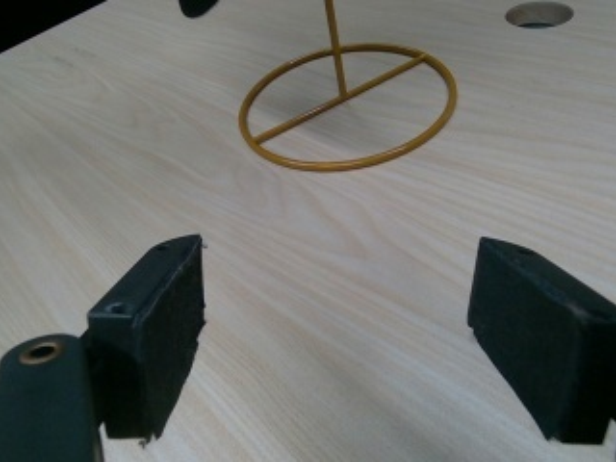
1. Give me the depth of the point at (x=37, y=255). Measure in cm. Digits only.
26.4
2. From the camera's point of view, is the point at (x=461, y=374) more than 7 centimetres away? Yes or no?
yes
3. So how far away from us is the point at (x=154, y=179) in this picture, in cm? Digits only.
29.4
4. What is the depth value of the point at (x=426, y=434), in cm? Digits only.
15.9
